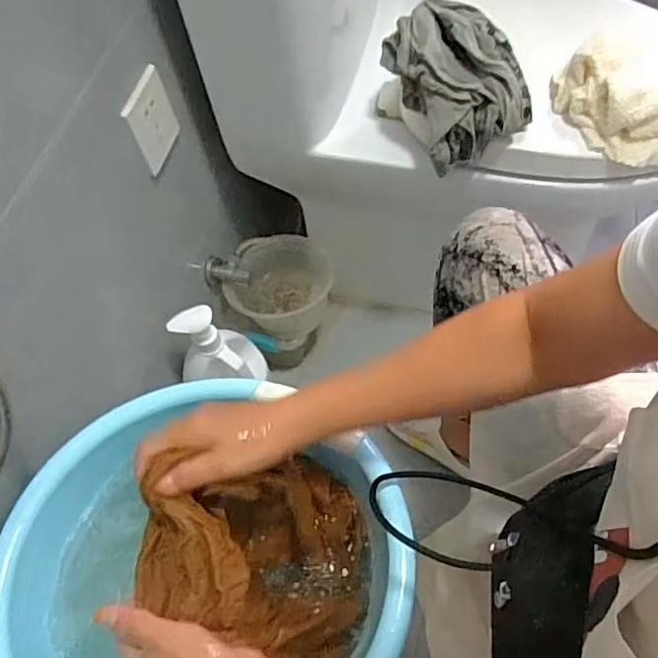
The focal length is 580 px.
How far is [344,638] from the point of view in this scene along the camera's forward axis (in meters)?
0.496

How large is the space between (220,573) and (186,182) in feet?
2.032

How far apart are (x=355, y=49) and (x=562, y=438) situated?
2.703 feet

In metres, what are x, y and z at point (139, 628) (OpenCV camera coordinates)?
(-0.129, 0.206, 0.394)

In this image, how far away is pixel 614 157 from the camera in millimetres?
727

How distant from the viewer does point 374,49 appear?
1.085 m

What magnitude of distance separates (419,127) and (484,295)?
12.37 inches

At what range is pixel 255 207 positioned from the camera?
0.958m

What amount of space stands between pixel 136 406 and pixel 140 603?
195mm

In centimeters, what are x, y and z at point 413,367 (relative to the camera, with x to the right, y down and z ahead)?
(6.5, 3.0, 43.6)

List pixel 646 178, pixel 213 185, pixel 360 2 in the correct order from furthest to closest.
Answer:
pixel 360 2, pixel 213 185, pixel 646 178

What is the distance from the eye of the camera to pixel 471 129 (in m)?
0.715

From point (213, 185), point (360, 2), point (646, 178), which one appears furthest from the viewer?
point (360, 2)

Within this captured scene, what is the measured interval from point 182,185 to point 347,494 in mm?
540

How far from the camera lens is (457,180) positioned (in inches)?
31.52

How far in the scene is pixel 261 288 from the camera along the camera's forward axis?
1.011 meters

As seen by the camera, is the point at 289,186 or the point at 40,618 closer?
the point at 40,618

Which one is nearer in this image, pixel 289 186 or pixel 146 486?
pixel 146 486

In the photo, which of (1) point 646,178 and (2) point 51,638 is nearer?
(2) point 51,638

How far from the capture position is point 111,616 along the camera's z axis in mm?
412

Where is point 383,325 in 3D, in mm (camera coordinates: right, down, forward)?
(105, -4, 1096)

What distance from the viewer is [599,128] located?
0.726 m
